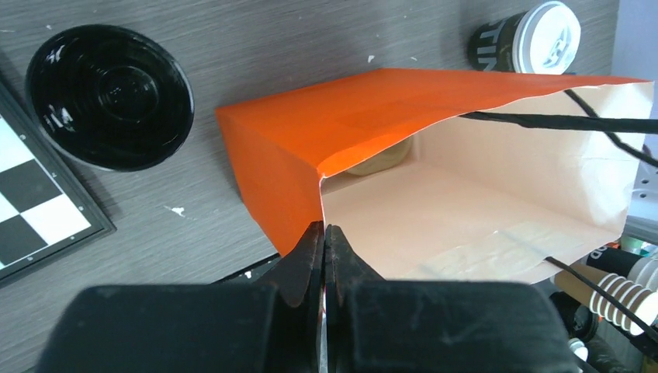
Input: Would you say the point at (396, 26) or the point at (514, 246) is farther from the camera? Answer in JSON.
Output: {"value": "point at (396, 26)"}
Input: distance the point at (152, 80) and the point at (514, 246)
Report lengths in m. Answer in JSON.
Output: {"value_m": 0.330}
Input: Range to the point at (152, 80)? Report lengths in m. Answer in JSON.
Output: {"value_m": 0.291}
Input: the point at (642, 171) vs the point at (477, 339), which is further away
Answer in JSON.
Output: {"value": "point at (642, 171)"}
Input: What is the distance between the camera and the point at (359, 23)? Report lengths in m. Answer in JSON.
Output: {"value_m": 0.384}
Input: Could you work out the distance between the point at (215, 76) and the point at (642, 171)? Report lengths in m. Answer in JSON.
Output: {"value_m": 0.506}
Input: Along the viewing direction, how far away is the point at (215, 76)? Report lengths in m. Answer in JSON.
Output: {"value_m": 0.334}
